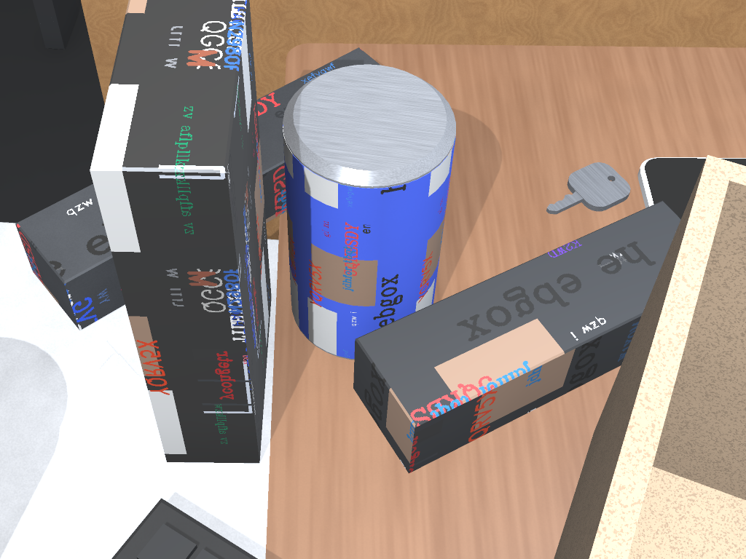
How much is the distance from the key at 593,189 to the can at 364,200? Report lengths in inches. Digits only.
7.6
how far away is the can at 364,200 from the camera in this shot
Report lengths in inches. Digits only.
14.8
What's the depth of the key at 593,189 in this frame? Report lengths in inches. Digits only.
20.9
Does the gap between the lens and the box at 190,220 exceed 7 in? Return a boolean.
true
